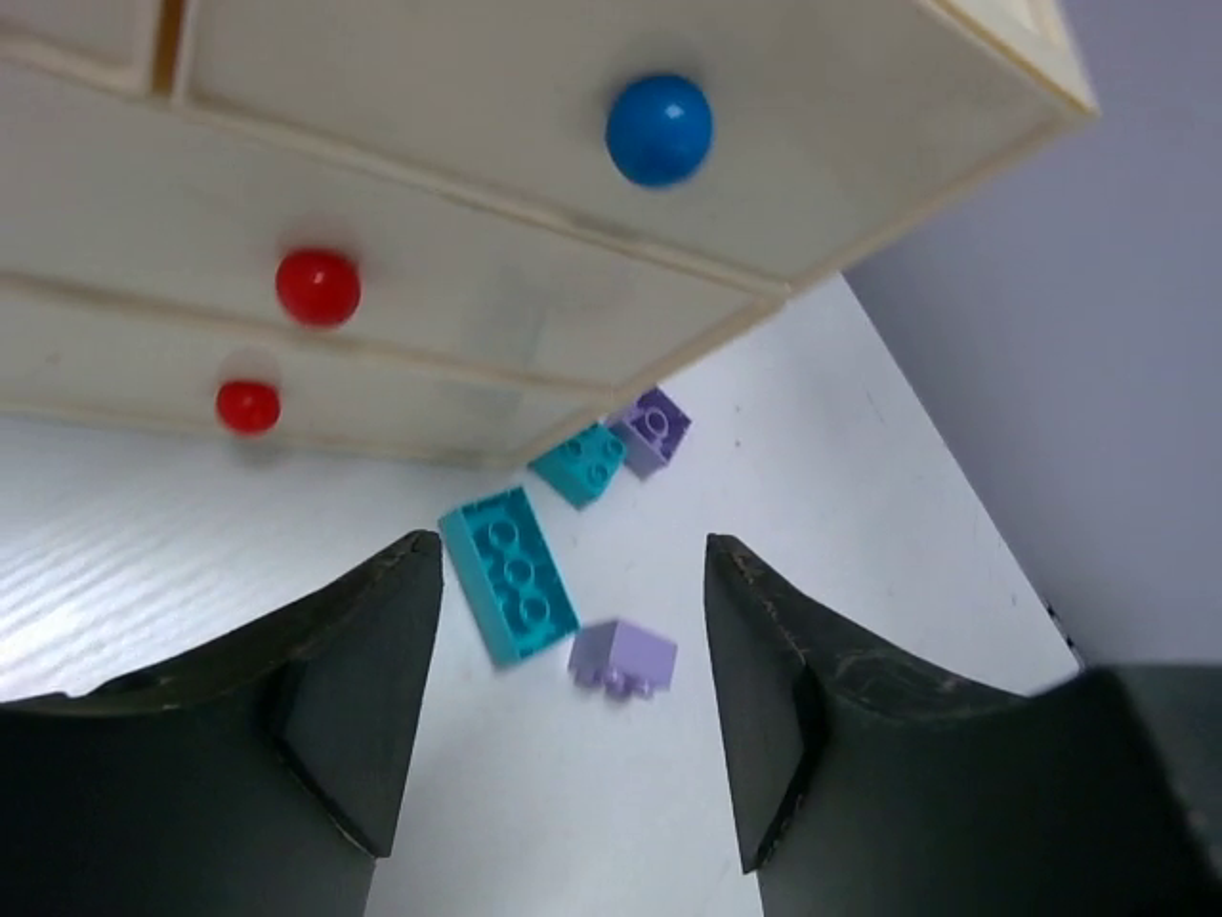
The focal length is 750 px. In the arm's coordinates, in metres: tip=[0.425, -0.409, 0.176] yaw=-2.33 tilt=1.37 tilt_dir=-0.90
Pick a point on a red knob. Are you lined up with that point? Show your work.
Red knob: pixel (319, 285)
Going straight down, the gripper lands at: (338, 664)
Error right in the image ≈ -0.052 m
Error up in the image ≈ 0.059 m
Image right, in the arm's axes = (cos(yaw), sin(yaw)) = (cos(-2.33), sin(-2.33)) = (-0.688, -0.725)
Image up, in the arm's axes = (-sin(yaw), cos(yaw)) = (0.725, -0.688)
Move = error right × image right + error up × image up = -0.052 × (-0.688, -0.725) + 0.059 × (0.725, -0.688) = (0.079, -0.003) m
New position = tip + move = (0.425, -0.409) + (0.079, -0.003) = (0.504, -0.412) m
Length of the move = √(0.079² + (-0.003)²) = 0.079 m
Lined up (within 0.02 m)? 0.079 ≥ 0.02, so no
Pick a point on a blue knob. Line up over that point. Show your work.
Blue knob: pixel (659, 128)
Going straight down, the gripper lands at: (338, 664)
Error right in the image ≈ -0.017 m, after correcting for the viewing angle (in raw pixels, the point is right of the landing spot)
Error up in the image ≈ 0.056 m
Image right, in the arm's axes = (cos(yaw), sin(yaw)) = (cos(-2.33), sin(-2.33)) = (-0.688, -0.725)
Image up, in the arm's axes = (-sin(yaw), cos(yaw)) = (0.725, -0.688)
Move = error right × image right + error up × image up = -0.017 × (-0.688, -0.725) + 0.056 × (0.725, -0.688) = (0.052, -0.026) m
New position = tip + move = (0.425, -0.409) + (0.052, -0.026) = (0.477, -0.435) m
Length of the move = √(0.052² + (-0.026)²) = 0.058 m
Lined up before the move (within 0.02 m)? 0.058 ≥ 0.02, so no
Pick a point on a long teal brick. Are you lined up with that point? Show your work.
Long teal brick: pixel (510, 575)
Going straight down, the gripper lands at: (338, 664)
Error right in the image ≈ 0.058 m
Error up in the image ≈ 0.039 m
Image right, in the arm's axes = (cos(yaw), sin(yaw)) = (cos(-2.33), sin(-2.33)) = (-0.688, -0.725)
Image up, in the arm's axes = (-sin(yaw), cos(yaw)) = (0.725, -0.688)
Move = error right × image right + error up × image up = 0.058 × (-0.688, -0.725) + 0.039 × (0.725, -0.688) = (-0.012, -0.069) m
New position = tip + move = (0.425, -0.409) + (-0.012, -0.069) = (0.413, -0.478) m
Length of the move = √((-0.012)² + (-0.069)²) = 0.070 m
Lined up (within 0.02 m)? 0.070 ≥ 0.02, so no
